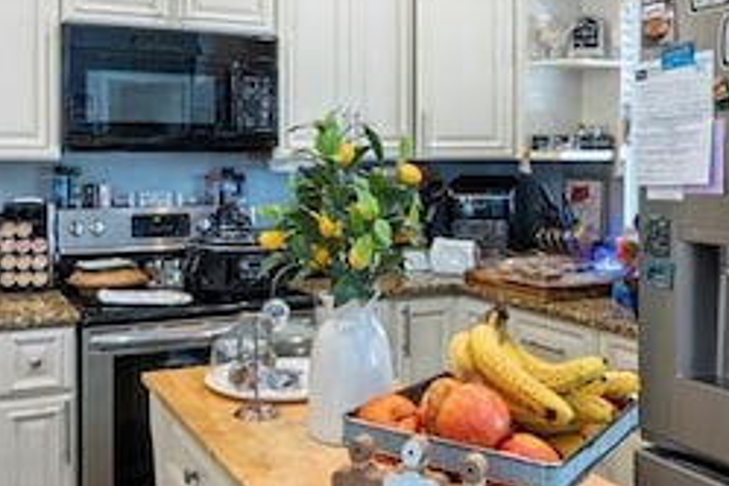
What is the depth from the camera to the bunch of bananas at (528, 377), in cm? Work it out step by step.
Edge pixels: (448, 343), (612, 419)
True size parallel to the image plane ≈ 25.6 cm
Apparent size = √((612 - 448)² + (419 - 343)²) = 181 px
Focal length ≈ 840 px
Distance = focal length × true size / apparent size = 840 × 25.6 / 181 = 118.8 cm
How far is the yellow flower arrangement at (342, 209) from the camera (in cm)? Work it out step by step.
Edge pixels: (341, 113), (341, 304)
True size parallel to the image plane ≈ 31.5 cm
Apparent size = 304 - 113 = 191 px
Distance = focal length × true size / apparent size = 840 × 31.5 / 191 = 138.5 cm
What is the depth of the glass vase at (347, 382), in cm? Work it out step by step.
Edge pixels: (341, 305), (341, 445)
True size parallel to the image plane ≈ 23.3 cm
Apparent size = 445 - 305 = 140 px
Distance = focal length × true size / apparent size = 840 × 23.3 / 140 = 139.8 cm
